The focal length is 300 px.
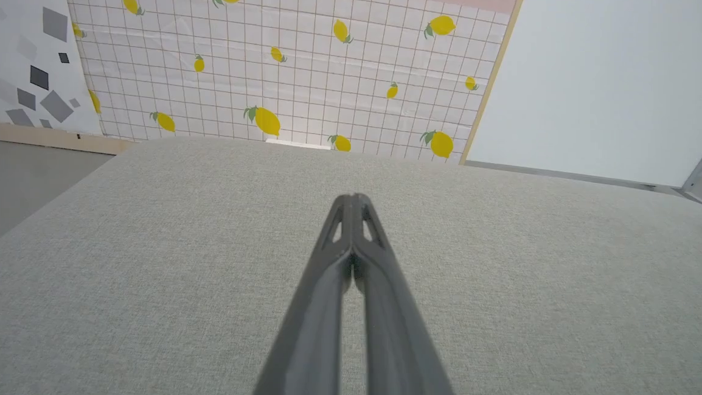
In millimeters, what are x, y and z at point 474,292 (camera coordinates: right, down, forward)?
(109, 83, 270)

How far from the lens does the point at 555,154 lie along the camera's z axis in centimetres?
123.4

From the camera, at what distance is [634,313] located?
0.902ft

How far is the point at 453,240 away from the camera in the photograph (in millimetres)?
322

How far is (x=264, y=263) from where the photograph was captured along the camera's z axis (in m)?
0.27

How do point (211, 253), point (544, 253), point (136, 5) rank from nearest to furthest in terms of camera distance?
point (211, 253)
point (544, 253)
point (136, 5)

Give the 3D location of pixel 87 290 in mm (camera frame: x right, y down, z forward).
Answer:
(-208, 74, 225)

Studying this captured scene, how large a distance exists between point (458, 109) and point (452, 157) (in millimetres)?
169

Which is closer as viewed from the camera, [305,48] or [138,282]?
[138,282]

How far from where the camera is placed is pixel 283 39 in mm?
828

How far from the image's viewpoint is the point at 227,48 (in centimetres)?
83.8

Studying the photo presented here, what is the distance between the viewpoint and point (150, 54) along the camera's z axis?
2.751 feet

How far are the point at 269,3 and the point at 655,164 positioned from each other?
1655 millimetres

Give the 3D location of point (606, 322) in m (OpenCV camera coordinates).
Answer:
(0.223, 0.109, 0.264)

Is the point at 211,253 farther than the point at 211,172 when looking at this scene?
No

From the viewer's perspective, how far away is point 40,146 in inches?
39.48

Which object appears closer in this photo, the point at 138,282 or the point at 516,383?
the point at 516,383

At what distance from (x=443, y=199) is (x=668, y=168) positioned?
5.109 feet

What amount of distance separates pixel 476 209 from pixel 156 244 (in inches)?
14.04

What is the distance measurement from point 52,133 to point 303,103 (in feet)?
2.98

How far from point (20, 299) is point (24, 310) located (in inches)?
0.54

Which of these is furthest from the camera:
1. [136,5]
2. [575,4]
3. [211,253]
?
[575,4]

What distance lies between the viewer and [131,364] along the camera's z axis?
190mm
